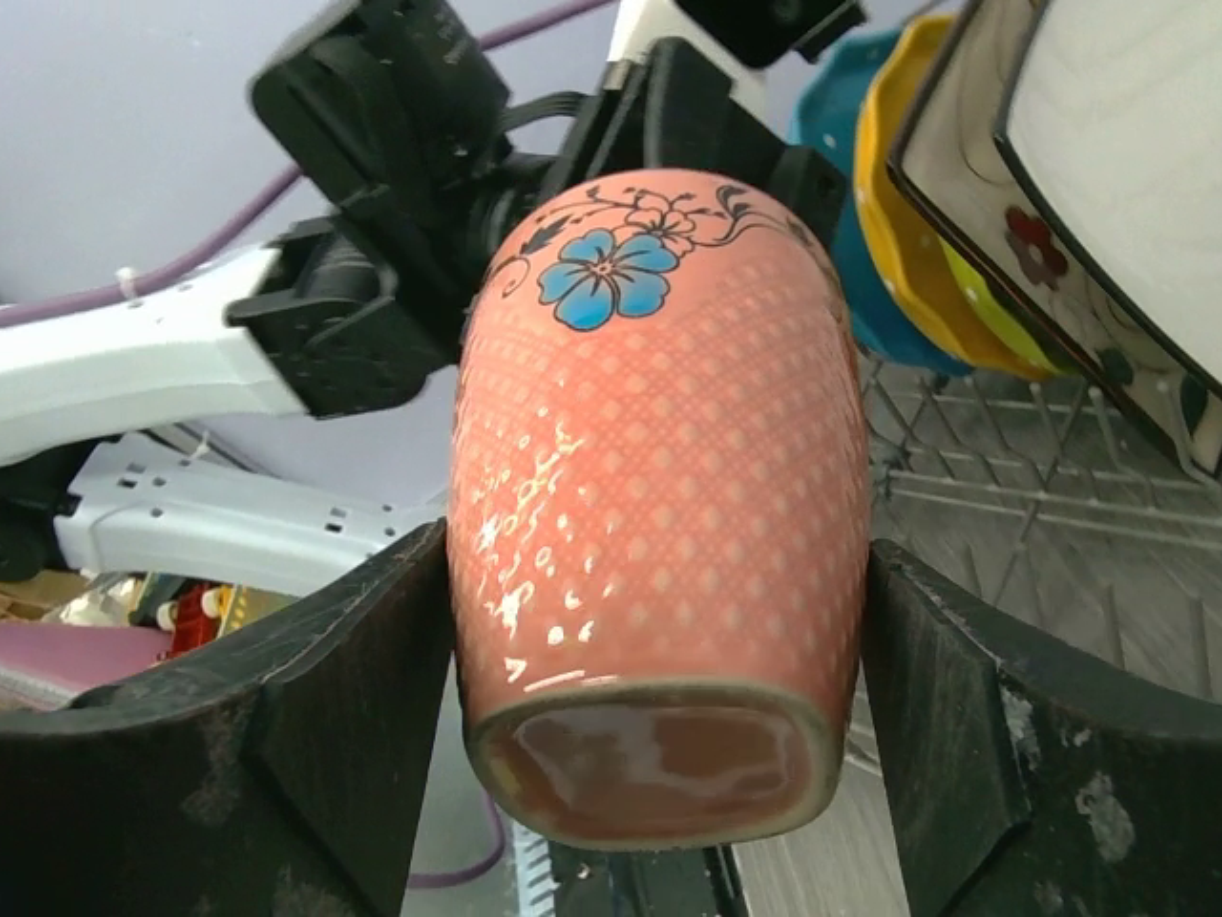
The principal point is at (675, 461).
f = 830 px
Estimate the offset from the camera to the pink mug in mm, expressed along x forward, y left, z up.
121, 3, -8
